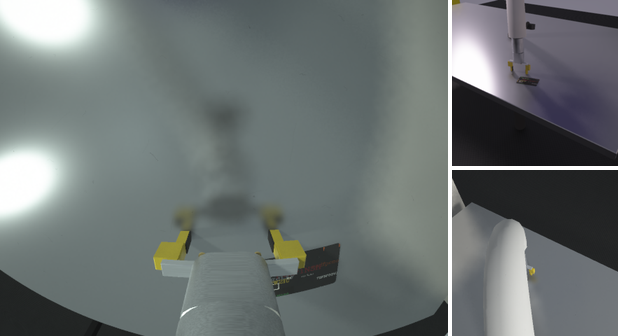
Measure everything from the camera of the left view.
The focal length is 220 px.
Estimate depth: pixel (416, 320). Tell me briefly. Around 23.4 cm.
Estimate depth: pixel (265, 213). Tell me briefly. Around 17.7 cm.
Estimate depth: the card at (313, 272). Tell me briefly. Around 19.1 cm.
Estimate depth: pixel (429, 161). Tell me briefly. Around 16.5 cm.
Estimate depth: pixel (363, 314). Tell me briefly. Around 21.4 cm.
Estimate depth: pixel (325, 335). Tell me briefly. Around 22.2 cm.
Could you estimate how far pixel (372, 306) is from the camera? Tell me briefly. About 21.1 cm from the camera.
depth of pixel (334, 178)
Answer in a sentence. It's about 17.0 cm away.
